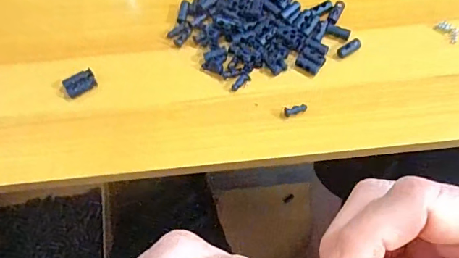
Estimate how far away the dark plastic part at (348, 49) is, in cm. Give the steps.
Edges: (337, 56), (360, 41)
True size ≈ 2.1 cm
Size in pixels = √((360 − 337)² + (56 − 41)²) = 27 px
Focal length ≈ 450 px
Distance from the camera = focal length × true size / size in pixels = 450 × 2.1 / 27 = 35.0 cm
